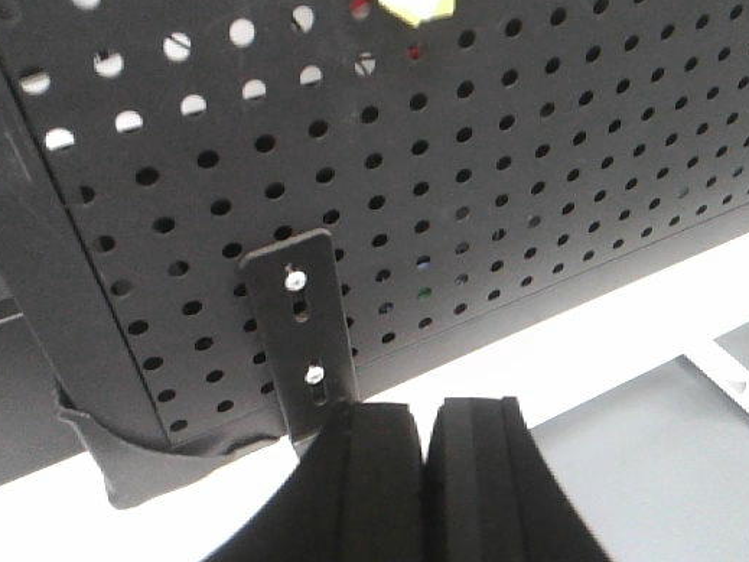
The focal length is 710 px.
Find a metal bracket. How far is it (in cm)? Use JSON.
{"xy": [309, 327], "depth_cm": 24.3}
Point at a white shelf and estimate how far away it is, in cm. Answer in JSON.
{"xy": [673, 314], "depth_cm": 32.8}
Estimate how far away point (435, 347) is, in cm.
29.0
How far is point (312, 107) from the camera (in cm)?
20.2
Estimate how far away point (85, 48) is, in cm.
16.6
